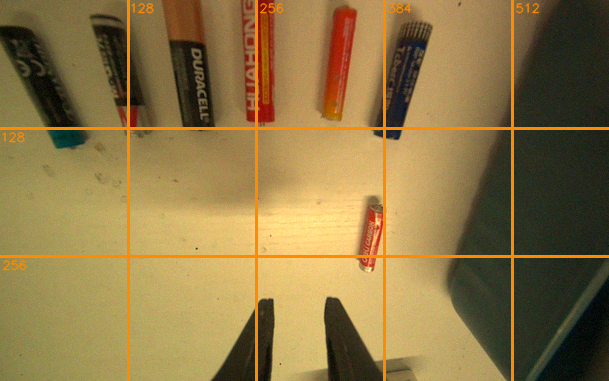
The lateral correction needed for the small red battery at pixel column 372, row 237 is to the right.
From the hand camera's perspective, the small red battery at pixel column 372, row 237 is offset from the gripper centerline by 0.3 cm up.
